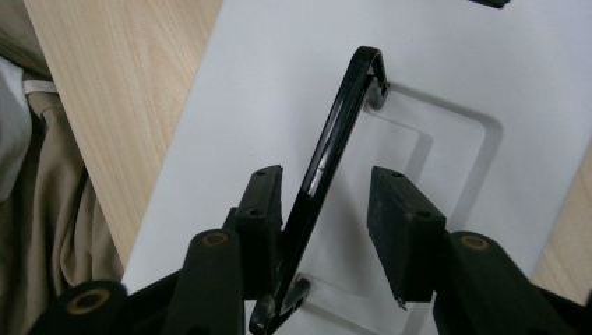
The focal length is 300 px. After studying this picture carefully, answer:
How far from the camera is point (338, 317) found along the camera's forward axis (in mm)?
149

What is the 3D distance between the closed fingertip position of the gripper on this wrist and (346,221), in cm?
4.2

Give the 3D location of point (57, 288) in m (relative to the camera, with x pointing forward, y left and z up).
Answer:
(0.277, 0.218, -0.111)

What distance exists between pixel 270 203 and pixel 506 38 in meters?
0.126

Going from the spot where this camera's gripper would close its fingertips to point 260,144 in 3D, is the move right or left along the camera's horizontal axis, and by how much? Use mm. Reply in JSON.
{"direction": "left", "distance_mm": 25}

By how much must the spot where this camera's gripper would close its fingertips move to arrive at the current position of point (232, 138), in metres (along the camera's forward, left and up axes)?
(0.032, 0.039, 0.020)

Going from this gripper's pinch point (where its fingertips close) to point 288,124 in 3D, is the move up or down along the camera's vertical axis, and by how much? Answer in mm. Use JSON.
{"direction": "up", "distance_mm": 26}

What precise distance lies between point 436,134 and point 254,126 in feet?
0.272

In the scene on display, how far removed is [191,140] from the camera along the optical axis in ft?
0.485

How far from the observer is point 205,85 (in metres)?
0.146

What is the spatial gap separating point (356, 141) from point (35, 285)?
0.309 m

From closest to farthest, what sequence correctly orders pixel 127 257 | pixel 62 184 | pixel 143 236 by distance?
pixel 143 236
pixel 127 257
pixel 62 184

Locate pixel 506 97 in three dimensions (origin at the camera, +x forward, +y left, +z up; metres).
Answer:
(0.129, -0.090, 0.030)

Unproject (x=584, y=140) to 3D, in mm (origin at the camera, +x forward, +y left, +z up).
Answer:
(126, -121, 11)

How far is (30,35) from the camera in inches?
11.31

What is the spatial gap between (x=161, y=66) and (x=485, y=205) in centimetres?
18.6

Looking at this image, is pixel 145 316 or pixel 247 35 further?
pixel 247 35

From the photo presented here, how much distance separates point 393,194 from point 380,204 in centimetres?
1.1

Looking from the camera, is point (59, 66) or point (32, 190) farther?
point (32, 190)

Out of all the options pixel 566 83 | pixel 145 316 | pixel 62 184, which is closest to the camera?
pixel 145 316

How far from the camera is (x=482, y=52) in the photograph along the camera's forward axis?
0.426 feet

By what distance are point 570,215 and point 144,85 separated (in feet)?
0.786

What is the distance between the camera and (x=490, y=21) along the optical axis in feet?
0.424

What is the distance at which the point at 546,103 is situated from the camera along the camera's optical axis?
0.127 metres

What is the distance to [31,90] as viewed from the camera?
0.877 ft

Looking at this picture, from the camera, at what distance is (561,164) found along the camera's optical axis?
0.419 feet

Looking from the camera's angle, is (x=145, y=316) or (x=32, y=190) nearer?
(x=145, y=316)
